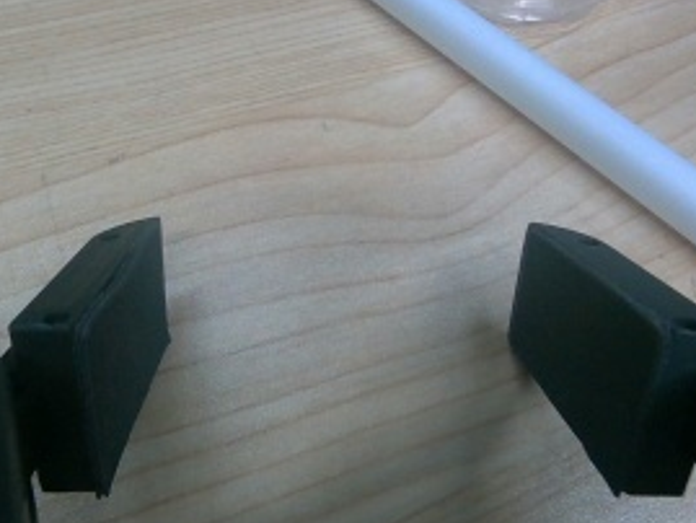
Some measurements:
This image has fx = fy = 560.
Along the camera's viewing axis, the surface at (407,236) is 0.12 m out.
Along the camera's viewing axis, the surface at (40,472) is 0.06 m out.
Along the camera's viewing axis, the surface at (107,394) is 0.07 m out.
Along the camera's viewing axis, the surface at (24,115) is 0.12 m out.
Along the camera's viewing axis, the surface at (567,166) is 0.13 m out.
Along the camera's viewing axis, the surface at (547,423) is 0.10 m out.
